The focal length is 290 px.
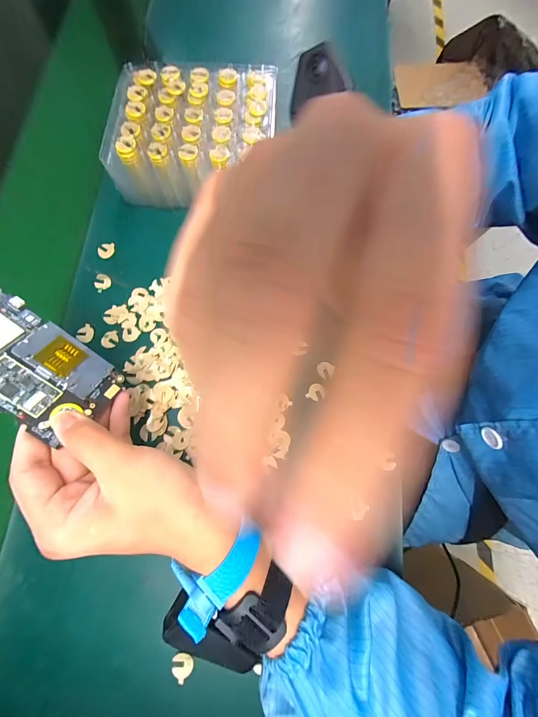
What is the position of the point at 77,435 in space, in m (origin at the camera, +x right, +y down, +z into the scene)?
(-0.122, 0.049, 0.182)

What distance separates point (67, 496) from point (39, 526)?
0.060 feet

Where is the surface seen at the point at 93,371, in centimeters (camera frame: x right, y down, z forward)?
(-13.4, 1.0, 21.9)

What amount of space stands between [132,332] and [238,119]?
24.9 cm

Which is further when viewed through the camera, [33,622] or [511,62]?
[511,62]

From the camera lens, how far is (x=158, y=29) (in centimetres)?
85.2

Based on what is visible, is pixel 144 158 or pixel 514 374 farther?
pixel 144 158

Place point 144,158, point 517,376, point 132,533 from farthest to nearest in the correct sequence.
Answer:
point 144,158 → point 517,376 → point 132,533

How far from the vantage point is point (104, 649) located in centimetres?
23.6

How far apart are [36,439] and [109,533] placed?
8.1 centimetres

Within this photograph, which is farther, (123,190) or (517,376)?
(123,190)

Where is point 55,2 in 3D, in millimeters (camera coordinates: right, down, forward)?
(-268, -446, 359)

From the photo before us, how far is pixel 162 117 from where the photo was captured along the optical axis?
0.302 m

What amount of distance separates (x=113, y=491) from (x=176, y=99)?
0.382m

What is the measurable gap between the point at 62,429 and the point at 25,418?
0.026 meters

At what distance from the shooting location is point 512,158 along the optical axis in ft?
0.736

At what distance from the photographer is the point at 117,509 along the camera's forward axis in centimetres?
17.1

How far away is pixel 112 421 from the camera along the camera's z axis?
0.736ft

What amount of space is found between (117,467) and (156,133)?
32.2 centimetres

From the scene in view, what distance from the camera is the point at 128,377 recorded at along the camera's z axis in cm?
29.2

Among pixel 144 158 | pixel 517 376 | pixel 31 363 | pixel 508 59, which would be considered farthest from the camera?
pixel 508 59

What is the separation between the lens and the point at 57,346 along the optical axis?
8.38 inches

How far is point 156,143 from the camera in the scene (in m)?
0.292
